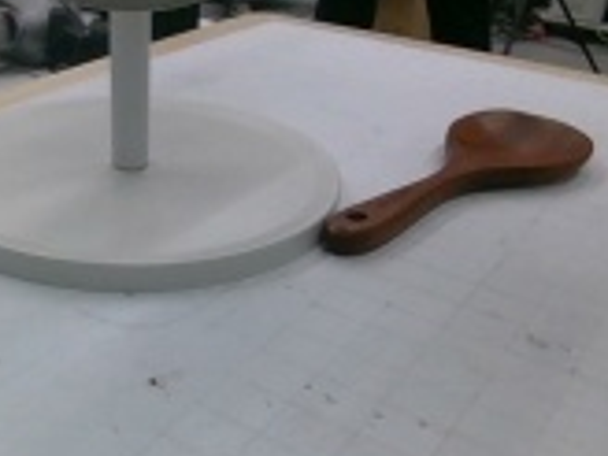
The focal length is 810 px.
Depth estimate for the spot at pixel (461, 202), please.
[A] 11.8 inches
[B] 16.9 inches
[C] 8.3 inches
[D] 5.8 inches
B

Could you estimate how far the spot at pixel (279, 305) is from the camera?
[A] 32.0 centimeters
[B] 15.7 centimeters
A

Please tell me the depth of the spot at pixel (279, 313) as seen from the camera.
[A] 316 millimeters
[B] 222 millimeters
A

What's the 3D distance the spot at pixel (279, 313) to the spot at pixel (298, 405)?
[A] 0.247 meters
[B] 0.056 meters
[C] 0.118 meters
B

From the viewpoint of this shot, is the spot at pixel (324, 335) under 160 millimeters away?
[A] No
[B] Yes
A

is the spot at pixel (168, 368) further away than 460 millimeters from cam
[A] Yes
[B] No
B

